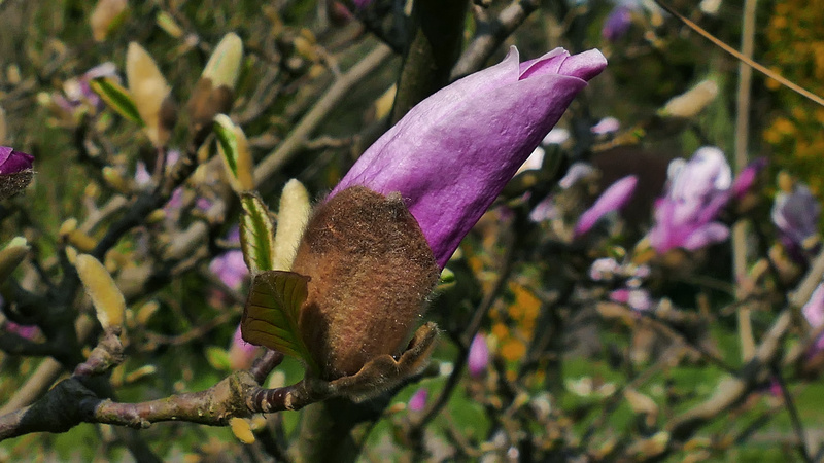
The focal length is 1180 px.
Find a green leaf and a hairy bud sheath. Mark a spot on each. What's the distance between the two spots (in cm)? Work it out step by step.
Green leaf: pixel (276, 313), depth ≈ 21.3 cm
Hairy bud sheath: pixel (362, 279), depth ≈ 21.2 cm
Gap across the image ≈ 1.7 cm
Depth gap = 21.3 - 21.2 = 0.1 cm
Total distance = sqrt(gap across the image^2 + depth gap^2) = sqrt(1.7^2 + 0.1^2) = 1.7 cm
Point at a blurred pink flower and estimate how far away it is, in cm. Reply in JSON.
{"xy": [693, 203], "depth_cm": 52.8}
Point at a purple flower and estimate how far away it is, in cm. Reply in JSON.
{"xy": [472, 142], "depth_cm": 21.1}
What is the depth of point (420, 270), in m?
0.211
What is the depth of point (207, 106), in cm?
31.0
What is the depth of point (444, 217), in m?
0.214
